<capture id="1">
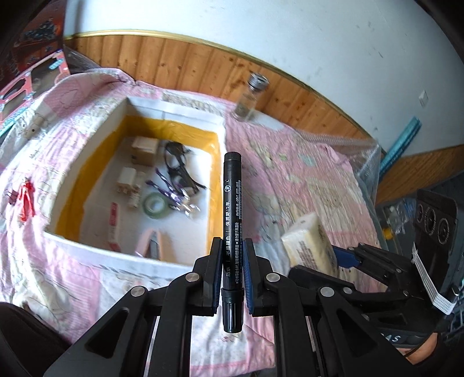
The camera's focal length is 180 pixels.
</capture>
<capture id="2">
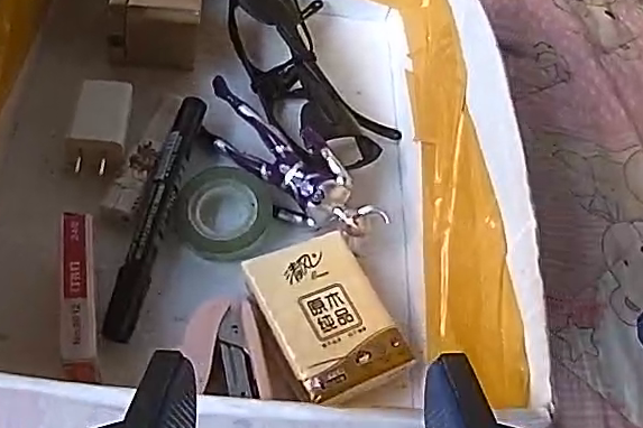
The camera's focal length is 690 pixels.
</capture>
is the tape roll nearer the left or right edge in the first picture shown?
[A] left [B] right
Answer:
[A]
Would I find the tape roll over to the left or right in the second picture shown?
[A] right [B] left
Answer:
[B]
